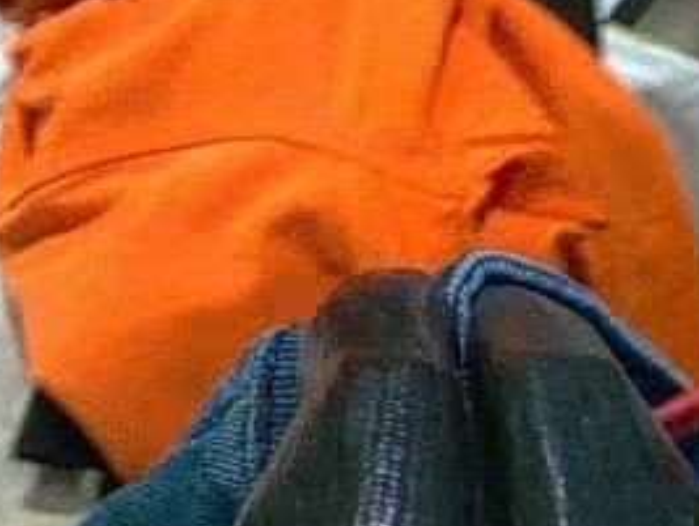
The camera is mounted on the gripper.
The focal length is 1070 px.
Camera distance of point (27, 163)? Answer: Its depth is about 40.2 cm.
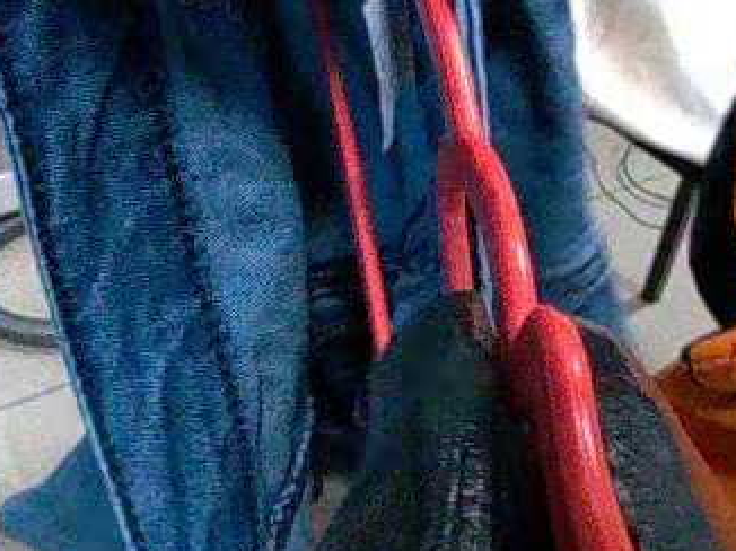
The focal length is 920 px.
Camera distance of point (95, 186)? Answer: Its depth is about 17.7 cm.
